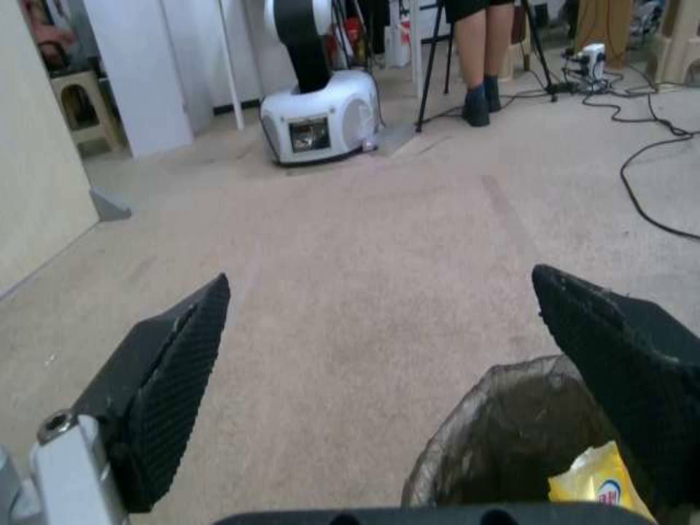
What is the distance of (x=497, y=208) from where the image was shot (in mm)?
940

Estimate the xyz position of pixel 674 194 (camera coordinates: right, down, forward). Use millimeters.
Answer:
(791, -130, 849)

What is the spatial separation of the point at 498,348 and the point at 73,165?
1.36 m

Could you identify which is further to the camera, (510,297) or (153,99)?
(153,99)

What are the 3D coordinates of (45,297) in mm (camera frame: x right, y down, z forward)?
(-811, 63, 939)

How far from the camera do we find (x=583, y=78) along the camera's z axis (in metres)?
1.52

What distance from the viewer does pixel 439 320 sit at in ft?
2.19

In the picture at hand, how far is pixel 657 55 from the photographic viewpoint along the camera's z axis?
145.6cm

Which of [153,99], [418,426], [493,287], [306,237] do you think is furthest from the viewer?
[153,99]

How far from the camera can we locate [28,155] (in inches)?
41.36

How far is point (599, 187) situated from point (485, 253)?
401 millimetres

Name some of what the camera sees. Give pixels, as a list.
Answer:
- wrapper (595, 481)

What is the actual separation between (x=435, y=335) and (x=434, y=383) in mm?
93

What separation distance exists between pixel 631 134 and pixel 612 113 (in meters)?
0.22

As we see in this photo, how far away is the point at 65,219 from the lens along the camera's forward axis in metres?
1.15

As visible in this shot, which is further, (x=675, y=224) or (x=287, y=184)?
(x=287, y=184)

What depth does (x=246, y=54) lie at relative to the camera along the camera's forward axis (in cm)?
210.5

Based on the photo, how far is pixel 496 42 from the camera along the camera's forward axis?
1451mm
